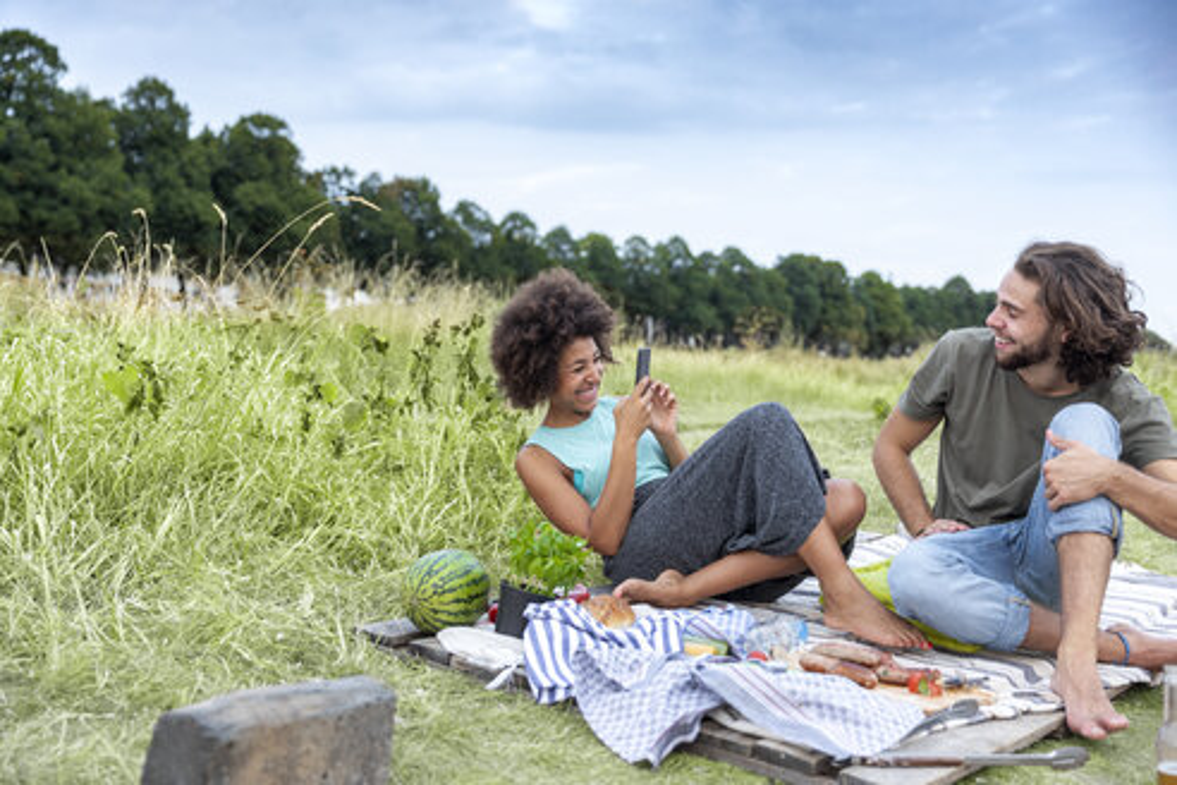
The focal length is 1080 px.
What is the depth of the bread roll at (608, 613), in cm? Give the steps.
Endpoints: (583, 600), (635, 620)
True size: about 14.5 cm
Size in the image = sqrt((635 - 583)^2 + (620 - 600)^2) = 56 px
Distance from the camera = focal length * true size / size in the image = 1080 * 14.5 / 56 = 279.6 cm
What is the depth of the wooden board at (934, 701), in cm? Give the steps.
Endpoints: (872, 691), (995, 694)
True size: about 28.3 cm
Size in the image = sqrt((995 - 872)^2 + (694 - 691)^2) = 123 px
Distance from the camera = focal length * true size / size in the image = 1080 * 28.3 / 123 = 248.5 cm
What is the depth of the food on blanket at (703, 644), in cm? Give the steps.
Endpoints: (683, 645), (729, 649)
True size: about 11.6 cm
Size in the image = sqrt((729 - 683)^2 + (649 - 645)^2) = 46 px
Distance from the camera = focal length * true size / size in the image = 1080 * 11.6 / 46 = 272.3 cm
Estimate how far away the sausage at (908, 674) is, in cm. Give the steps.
Endpoints: (875, 672), (939, 679)
True size: about 15.3 cm
Size in the image = sqrt((939 - 875)^2 + (679 - 672)^2) = 64 px
Distance from the camera = focal length * true size / size in the image = 1080 * 15.3 / 64 = 258.2 cm
